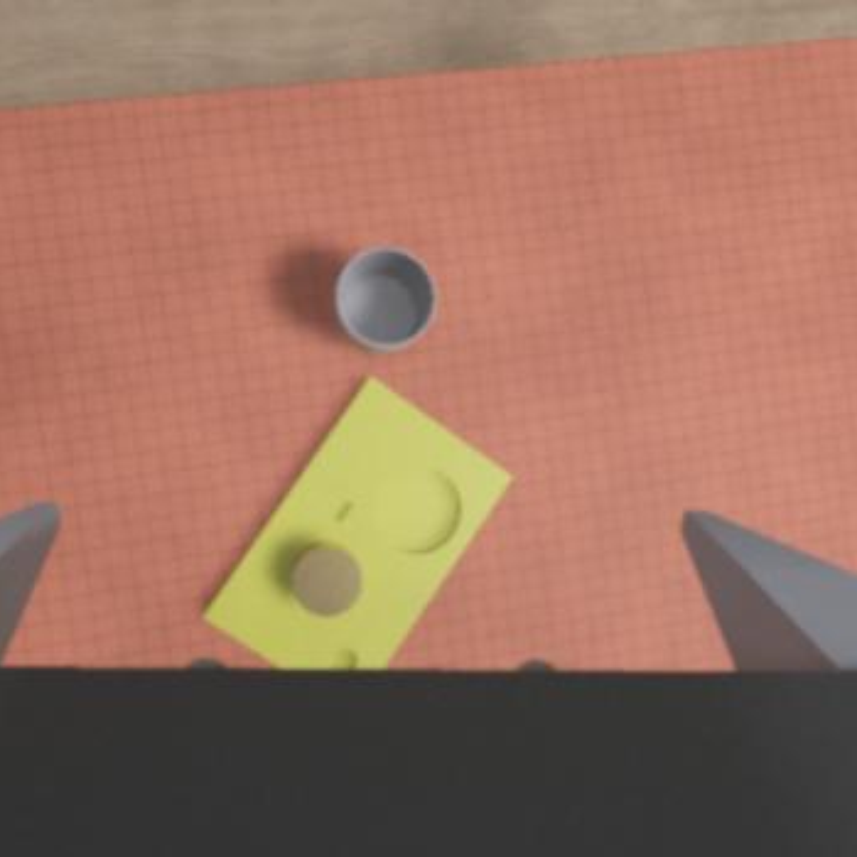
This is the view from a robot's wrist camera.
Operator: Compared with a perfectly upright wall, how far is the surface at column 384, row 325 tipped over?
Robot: approx. 90 deg
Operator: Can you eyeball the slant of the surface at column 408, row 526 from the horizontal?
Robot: approx. 0 deg
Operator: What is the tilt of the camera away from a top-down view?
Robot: approx. 10 deg
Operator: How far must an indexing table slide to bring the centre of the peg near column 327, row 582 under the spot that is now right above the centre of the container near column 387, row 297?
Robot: approx. 152mm
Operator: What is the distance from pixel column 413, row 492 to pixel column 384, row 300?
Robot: approx. 113mm
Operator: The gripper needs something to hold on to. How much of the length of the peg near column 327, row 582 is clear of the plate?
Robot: approx. 24mm
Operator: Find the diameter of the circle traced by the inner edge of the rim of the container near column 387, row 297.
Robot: approx. 48mm
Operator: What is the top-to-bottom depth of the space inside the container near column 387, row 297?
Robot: approx. 55mm
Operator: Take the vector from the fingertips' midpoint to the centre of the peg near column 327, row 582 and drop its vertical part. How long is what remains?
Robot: approx. 67mm
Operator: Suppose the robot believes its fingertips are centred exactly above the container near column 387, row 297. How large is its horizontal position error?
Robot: approx. 88mm
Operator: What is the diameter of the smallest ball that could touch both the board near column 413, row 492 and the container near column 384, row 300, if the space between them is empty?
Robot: approx. 12mm
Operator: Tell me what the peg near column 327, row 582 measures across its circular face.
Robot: approx. 38mm
